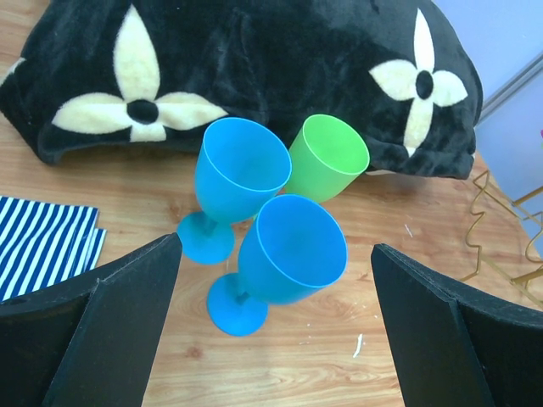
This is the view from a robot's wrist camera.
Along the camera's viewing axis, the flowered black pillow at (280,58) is 0.368 m out.
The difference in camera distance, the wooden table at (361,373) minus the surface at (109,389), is 0.315 m.
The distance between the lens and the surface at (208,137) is 0.297 m.
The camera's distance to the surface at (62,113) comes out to 0.308 m.
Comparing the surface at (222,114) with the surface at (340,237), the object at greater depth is the surface at (222,114).
